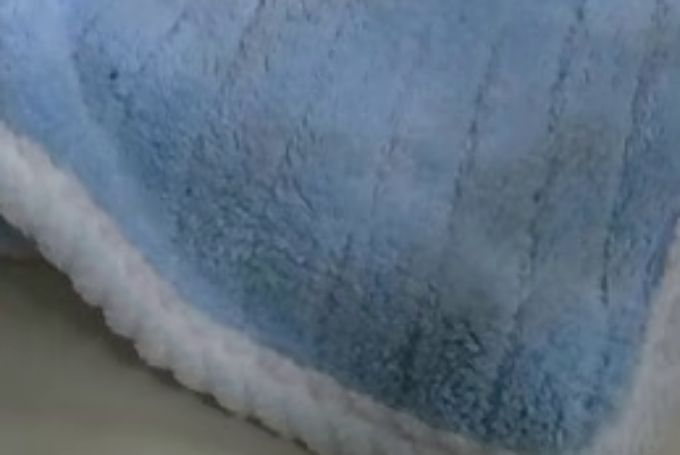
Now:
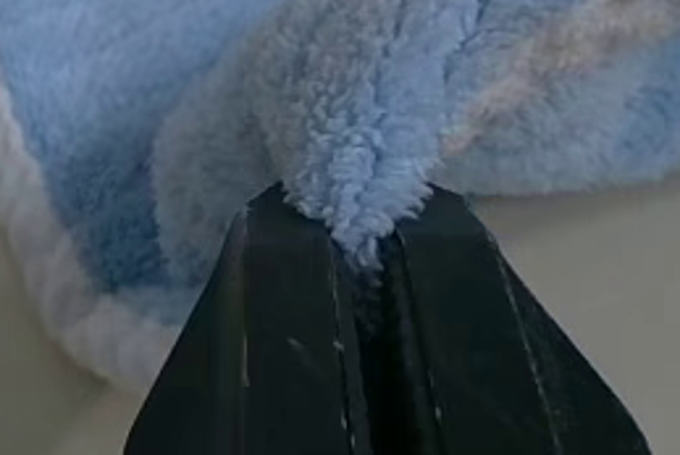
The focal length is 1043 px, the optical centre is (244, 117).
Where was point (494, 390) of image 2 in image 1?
on the gripper
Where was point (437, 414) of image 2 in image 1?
on the gripper
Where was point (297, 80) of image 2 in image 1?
moved
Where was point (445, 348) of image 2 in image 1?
on the gripper
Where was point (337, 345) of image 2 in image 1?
on the gripper
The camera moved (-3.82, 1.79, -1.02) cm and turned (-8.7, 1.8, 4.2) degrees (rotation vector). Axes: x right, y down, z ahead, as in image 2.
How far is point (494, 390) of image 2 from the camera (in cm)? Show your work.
In image 1: it moves with the camera, so can't triangulate
Depth by eye ≈ 6.7 cm
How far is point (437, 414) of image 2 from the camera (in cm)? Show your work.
In image 1: it moves with the camera, so can't triangulate
Depth by eye ≈ 6.5 cm
